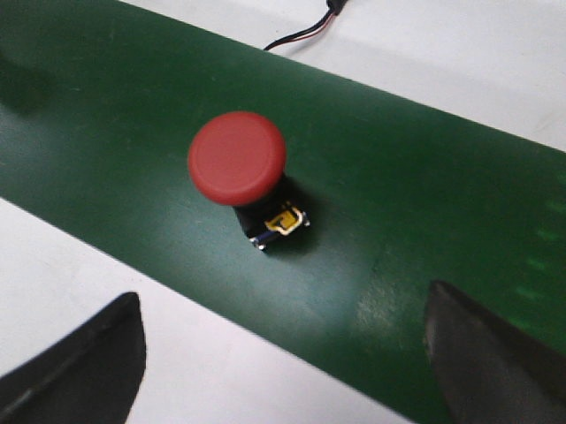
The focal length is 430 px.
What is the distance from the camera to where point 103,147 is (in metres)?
0.259

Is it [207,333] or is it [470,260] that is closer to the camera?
[470,260]

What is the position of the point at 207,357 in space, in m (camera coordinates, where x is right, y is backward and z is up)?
(-0.047, -0.284, -0.101)

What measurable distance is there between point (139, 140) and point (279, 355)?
0.521 ft

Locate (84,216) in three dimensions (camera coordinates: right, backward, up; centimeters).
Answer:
(-11.0, -24.7, -0.9)

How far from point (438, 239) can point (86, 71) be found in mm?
235

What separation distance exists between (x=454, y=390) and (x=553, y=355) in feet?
0.093

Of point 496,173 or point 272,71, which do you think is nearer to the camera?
point 496,173

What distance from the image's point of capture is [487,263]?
20.9 centimetres

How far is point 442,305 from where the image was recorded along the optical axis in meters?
0.103

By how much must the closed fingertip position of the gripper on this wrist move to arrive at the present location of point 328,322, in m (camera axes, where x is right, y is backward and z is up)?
(0.020, -0.095, -0.027)

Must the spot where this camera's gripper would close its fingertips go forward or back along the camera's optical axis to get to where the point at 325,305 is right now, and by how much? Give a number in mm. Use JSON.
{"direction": "forward", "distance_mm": 97}

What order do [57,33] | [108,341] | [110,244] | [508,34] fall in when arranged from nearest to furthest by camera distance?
1. [108,341]
2. [110,244]
3. [57,33]
4. [508,34]

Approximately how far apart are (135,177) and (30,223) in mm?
132

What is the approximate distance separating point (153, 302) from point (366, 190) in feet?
0.554

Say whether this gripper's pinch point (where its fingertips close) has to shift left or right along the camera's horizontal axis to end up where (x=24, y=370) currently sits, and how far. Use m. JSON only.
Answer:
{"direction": "left", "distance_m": 0.048}

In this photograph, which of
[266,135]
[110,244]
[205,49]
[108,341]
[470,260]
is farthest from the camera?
[205,49]

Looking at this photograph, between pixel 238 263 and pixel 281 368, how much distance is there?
0.091 metres

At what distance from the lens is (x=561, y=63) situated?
12.25 inches

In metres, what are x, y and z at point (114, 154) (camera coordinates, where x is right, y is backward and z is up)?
(-0.097, -0.257, 0.028)

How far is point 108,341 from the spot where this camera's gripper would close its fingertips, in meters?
0.046

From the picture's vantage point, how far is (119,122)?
0.263m

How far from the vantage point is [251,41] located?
1.166 feet

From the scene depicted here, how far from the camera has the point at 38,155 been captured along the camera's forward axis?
26.4cm

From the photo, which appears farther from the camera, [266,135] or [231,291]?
[231,291]

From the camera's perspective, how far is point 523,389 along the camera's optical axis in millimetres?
72

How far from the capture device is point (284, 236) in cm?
22.7
